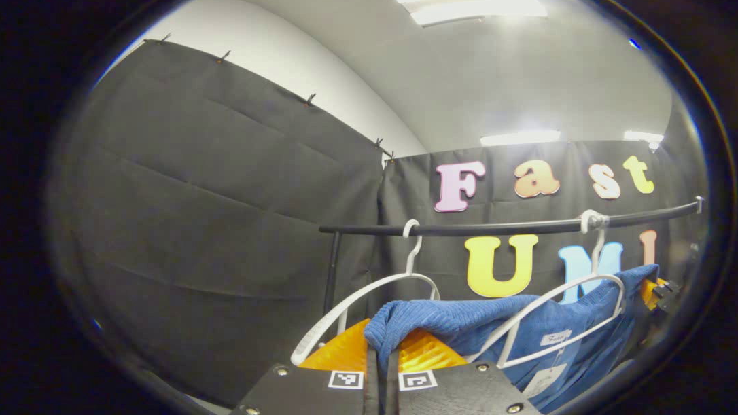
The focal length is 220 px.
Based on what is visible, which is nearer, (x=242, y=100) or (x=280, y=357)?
(x=280, y=357)

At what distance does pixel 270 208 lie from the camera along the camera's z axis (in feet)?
2.803

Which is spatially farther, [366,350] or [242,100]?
[242,100]

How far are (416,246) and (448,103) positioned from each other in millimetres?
2830

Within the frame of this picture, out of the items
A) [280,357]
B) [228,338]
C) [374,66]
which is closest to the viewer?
[228,338]

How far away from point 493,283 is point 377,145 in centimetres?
130.6

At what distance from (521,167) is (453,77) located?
1822 mm

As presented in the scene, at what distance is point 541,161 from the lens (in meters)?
0.857

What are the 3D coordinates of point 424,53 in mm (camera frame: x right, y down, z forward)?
(583, -1898, 1740)

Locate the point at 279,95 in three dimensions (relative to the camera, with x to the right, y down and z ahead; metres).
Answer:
(-0.502, -0.704, 0.984)

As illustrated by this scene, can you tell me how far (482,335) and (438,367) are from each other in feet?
0.232

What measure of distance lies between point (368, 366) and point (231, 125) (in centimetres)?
103.4

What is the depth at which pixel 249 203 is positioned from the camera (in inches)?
30.89

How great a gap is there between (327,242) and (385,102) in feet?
8.117

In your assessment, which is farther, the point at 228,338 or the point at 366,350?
the point at 228,338

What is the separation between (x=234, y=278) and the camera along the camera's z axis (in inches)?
25.94

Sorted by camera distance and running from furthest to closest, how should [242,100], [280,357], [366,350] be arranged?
[242,100], [280,357], [366,350]

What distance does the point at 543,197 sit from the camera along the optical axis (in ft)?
2.553

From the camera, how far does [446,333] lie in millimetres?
101

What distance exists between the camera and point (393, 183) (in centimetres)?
141.8

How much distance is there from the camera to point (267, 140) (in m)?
0.898

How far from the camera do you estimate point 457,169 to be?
118.9cm

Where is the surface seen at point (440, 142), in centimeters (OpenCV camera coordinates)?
(117.4, -123.3, 332.3)
